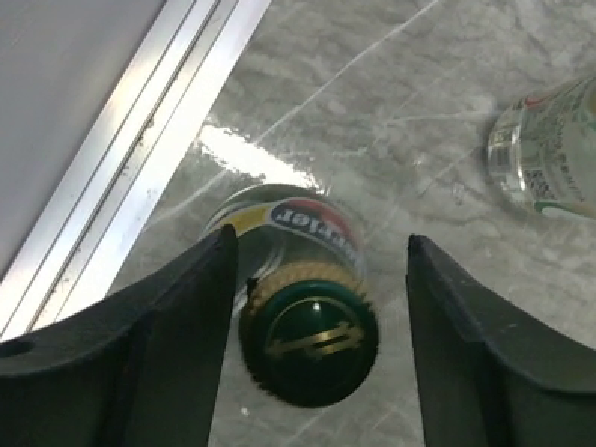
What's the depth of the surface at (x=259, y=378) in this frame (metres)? The surface at (x=259, y=378) sits about 0.12 metres away.
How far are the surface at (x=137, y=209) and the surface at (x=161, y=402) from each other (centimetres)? Roughly 21 centimetres.
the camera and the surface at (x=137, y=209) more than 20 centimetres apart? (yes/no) Yes.
